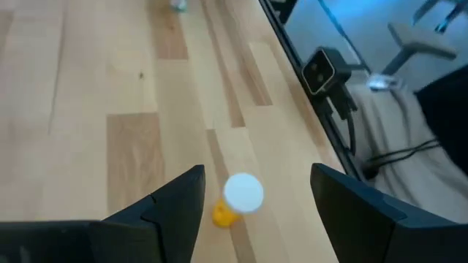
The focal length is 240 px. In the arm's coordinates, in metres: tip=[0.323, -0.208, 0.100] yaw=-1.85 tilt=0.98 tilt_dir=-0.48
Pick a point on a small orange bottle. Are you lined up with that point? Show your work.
Small orange bottle: at (235, 199)
Spot straight below the gripper: (232, 205)
Error right in the picture ≈ 0.002 m
Error up in the picture ≈ 0.005 m
Picture right, in the arm's axes = (cos(yaw), sin(yaw)) = (cos(-1.85), sin(-1.85)) = (-0.276, -0.961)
Picture up, in the arm's axes = (-sin(yaw), cos(yaw)) = (0.961, -0.276)
Move = error right × picture right + error up × picture up = 0.002 × (-0.276, -0.961) + 0.005 × (0.961, -0.276) = (0.004, -0.003) m
Target = tip + move = (0.323, -0.208) + (0.004, -0.003) = (0.327, -0.211) m
Distance to move = √(0.004² + (-0.003)²) = 0.005 m
Lined up (within 0.02 m)? 0.005 < 0.02, so yes
